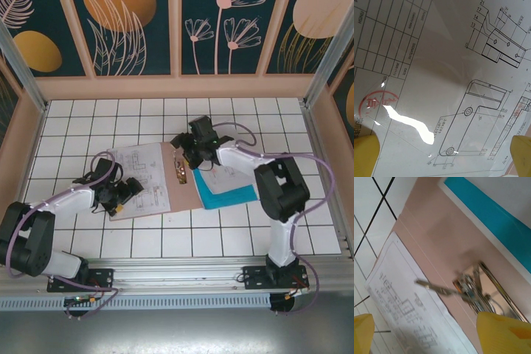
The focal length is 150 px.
Operator: The teal sheet near (495,222): nearer than 5.1 centimetres to the end effector's fingertips? (yes/no)
Robot: No.
Operator: right of the claw: the clip near (480,292)? (yes/no)
Robot: Yes.
Operator: What's the depth of the clip near (480,292) in this frame?
Robot: Roughly 14.2 centimetres.
Operator: Which way to the folder near (502,217) from the tool tip, left or right?
Robot: Right.
